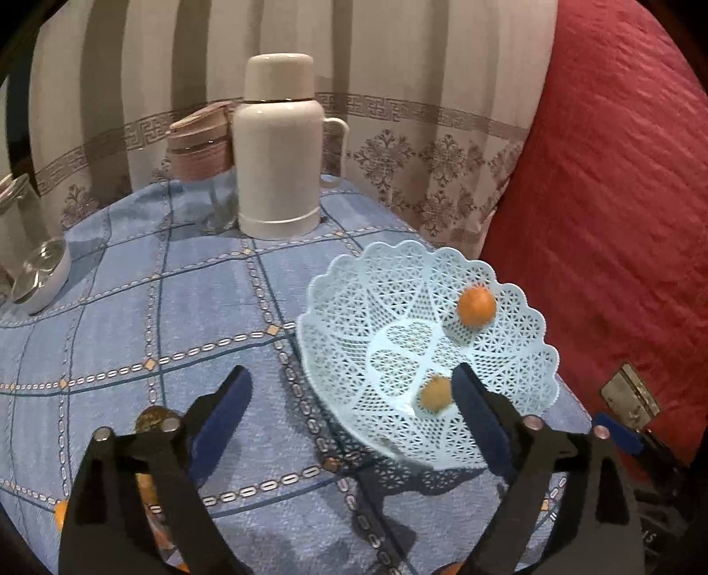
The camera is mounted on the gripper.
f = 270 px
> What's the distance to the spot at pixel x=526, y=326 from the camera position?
21.9 centimetres
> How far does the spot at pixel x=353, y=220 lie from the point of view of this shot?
40.4 centimetres
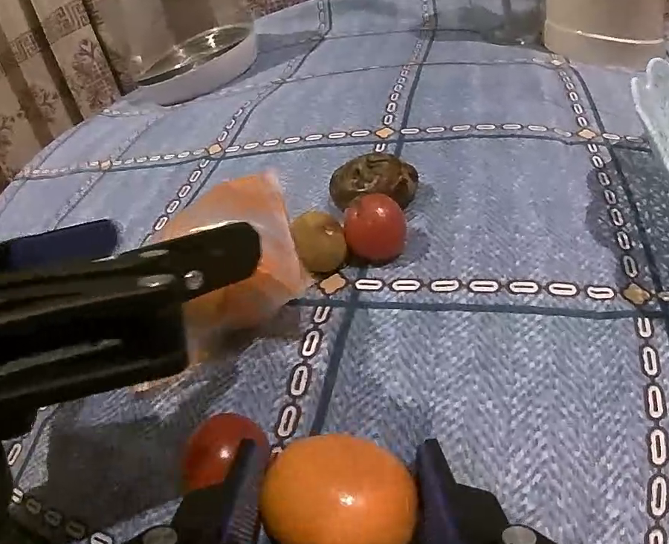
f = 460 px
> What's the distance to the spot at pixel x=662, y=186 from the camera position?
19.3 centimetres
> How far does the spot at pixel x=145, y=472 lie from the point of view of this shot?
14.6 centimetres
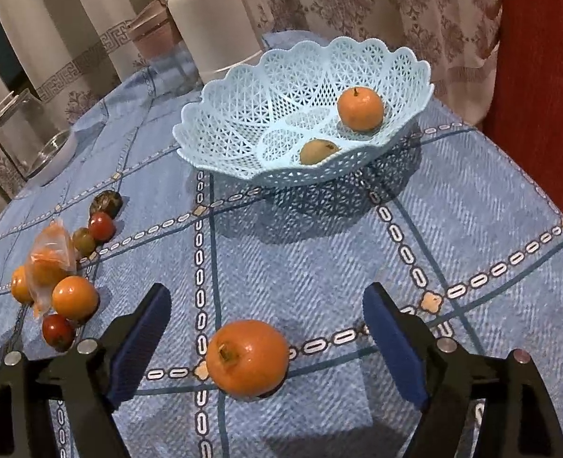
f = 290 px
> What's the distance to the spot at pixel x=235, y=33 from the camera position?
36.2 centimetres
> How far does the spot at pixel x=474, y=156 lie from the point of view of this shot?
18.3 centimetres
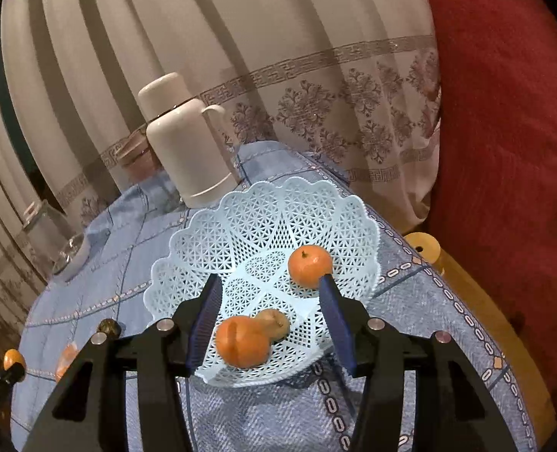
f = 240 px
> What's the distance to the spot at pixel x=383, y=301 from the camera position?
17.7 centimetres
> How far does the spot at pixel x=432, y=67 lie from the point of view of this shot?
58.1 centimetres
